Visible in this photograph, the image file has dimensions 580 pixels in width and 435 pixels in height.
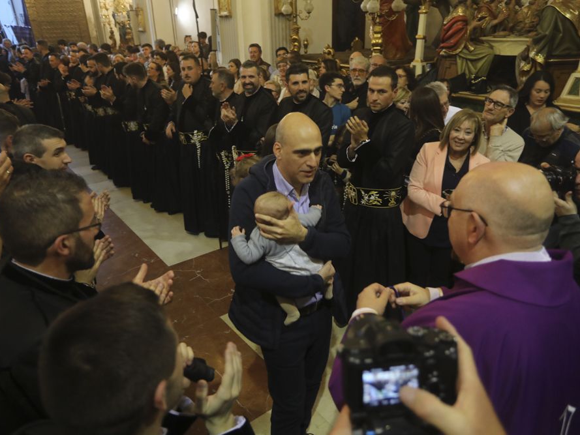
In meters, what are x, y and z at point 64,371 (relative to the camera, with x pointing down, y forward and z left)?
(0.33, 0.91, 0.48)

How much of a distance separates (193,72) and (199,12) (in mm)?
10167

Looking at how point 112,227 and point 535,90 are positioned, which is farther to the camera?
point 112,227

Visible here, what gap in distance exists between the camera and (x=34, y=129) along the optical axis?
286cm

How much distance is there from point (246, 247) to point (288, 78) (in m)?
2.85

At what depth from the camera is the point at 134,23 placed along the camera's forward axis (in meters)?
16.7

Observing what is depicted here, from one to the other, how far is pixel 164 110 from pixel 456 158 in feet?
12.7

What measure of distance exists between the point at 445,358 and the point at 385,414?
6.5 inches

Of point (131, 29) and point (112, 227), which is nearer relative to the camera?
point (112, 227)

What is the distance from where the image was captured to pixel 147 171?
20.3 feet

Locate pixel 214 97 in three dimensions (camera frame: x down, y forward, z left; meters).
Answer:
(-1.43, 5.07, 0.89)

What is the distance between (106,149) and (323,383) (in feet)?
19.5

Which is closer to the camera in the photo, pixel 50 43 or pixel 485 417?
pixel 485 417

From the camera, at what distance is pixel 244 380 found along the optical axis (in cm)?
309

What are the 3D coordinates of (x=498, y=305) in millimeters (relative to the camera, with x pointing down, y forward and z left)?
(250, 1209, -593)

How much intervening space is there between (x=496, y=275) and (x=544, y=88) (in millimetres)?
4158

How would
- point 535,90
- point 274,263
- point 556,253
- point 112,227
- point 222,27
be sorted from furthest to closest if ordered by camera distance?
point 222,27 → point 112,227 → point 535,90 → point 274,263 → point 556,253

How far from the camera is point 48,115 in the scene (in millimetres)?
10716

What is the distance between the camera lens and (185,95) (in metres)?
5.14

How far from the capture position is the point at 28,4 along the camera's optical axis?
18.3 metres

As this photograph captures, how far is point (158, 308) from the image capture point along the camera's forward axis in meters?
1.08

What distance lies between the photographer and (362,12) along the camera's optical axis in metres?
11.8

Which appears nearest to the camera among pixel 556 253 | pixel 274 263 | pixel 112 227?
pixel 556 253
